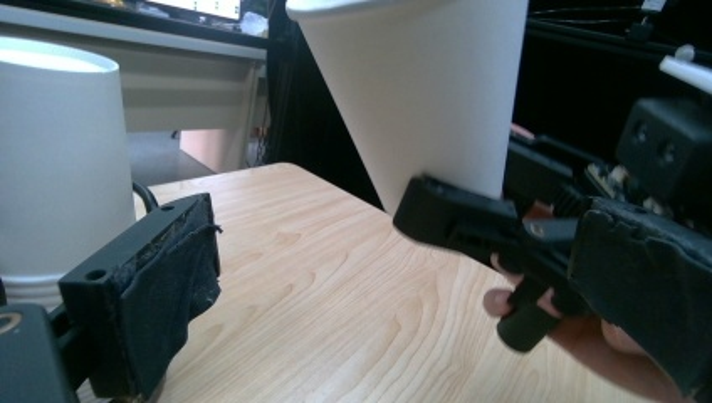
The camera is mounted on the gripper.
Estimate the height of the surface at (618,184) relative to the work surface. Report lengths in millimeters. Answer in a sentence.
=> Relative to the work surface, the height of the surface at (618,184) is 209 mm.
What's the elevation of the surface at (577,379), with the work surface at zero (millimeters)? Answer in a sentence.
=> Relative to the work surface, the height of the surface at (577,379) is 0 mm.
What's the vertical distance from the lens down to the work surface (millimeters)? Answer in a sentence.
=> The lens's height over the work surface is 238 mm.
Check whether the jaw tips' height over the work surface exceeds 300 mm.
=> nope
